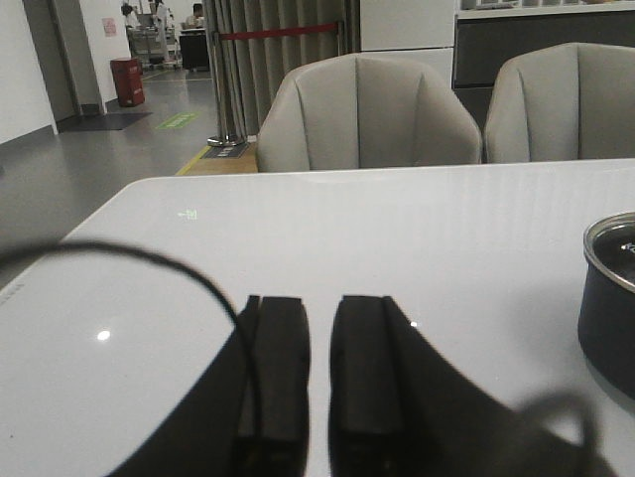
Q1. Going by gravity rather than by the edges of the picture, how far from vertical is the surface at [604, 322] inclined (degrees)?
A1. 6

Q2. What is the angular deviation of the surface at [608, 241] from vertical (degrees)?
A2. 3

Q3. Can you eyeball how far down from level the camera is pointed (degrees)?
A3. 26

